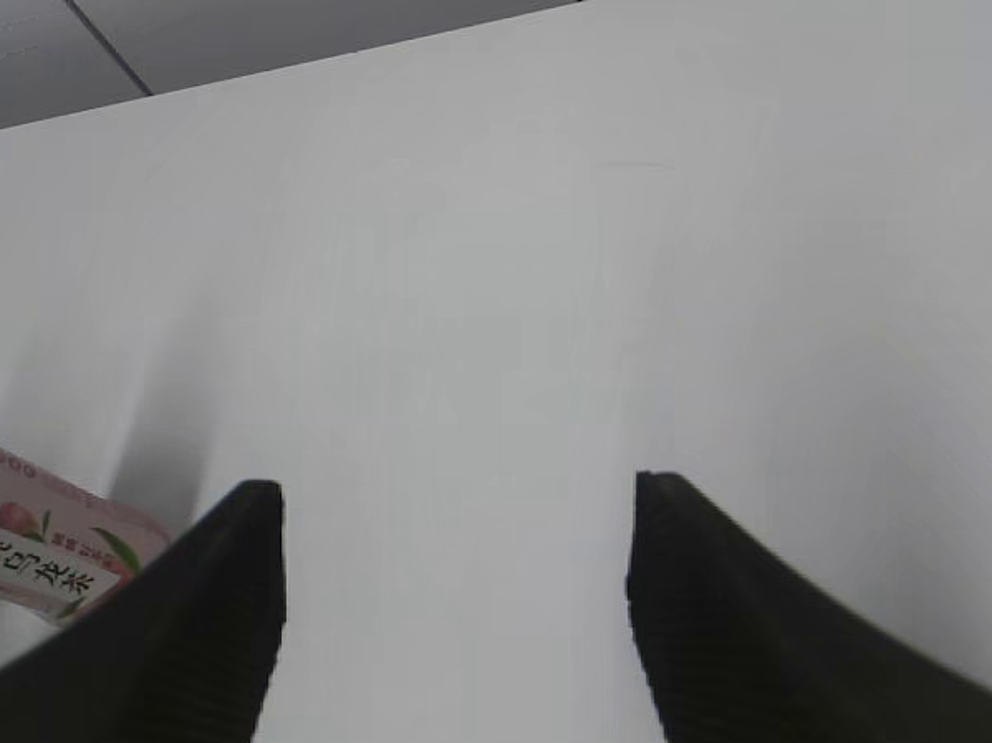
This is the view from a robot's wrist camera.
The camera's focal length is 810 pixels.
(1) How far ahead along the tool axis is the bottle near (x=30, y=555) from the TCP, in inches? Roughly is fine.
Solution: 7 in or so.
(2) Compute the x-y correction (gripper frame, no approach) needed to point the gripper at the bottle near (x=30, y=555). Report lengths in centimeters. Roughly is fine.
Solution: Go 17 cm to the left and 13 cm down.
